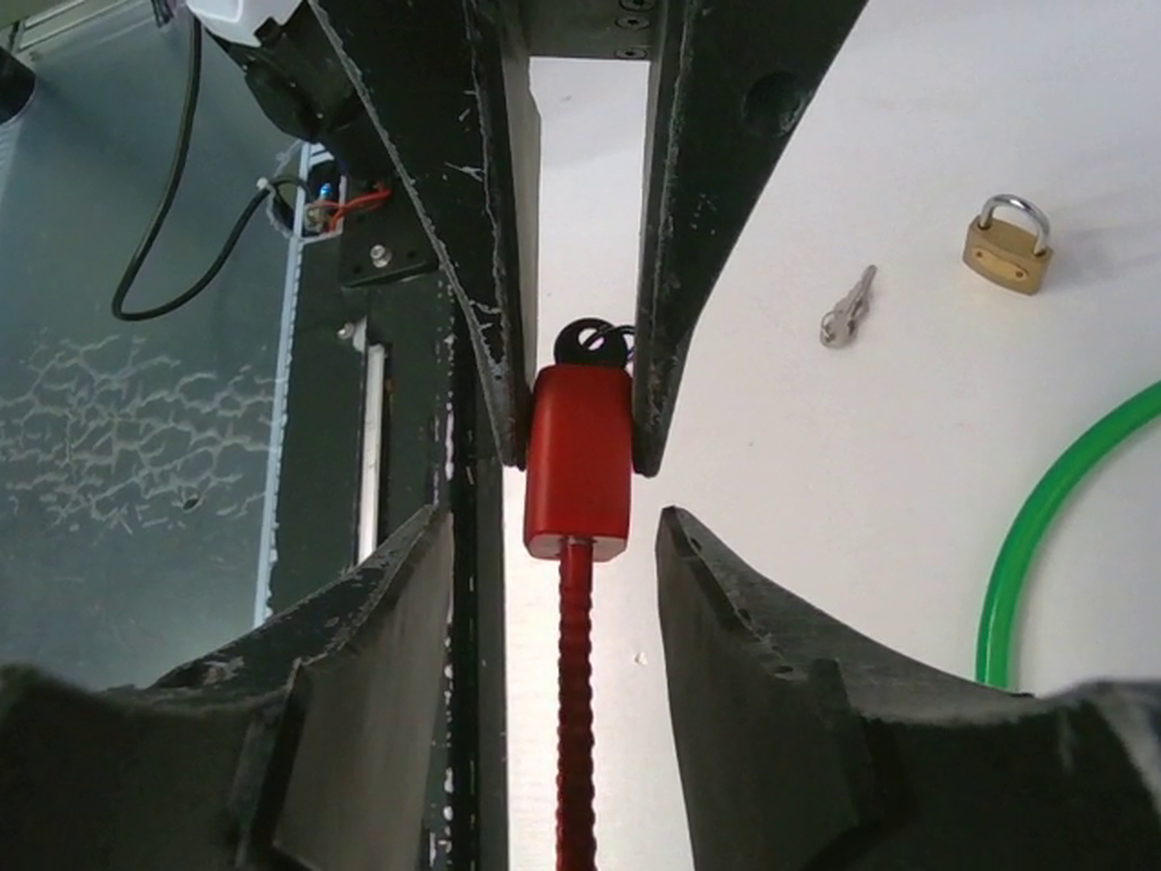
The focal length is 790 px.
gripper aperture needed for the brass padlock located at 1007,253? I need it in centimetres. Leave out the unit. 3.6
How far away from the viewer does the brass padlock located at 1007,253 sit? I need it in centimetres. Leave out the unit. 35.0
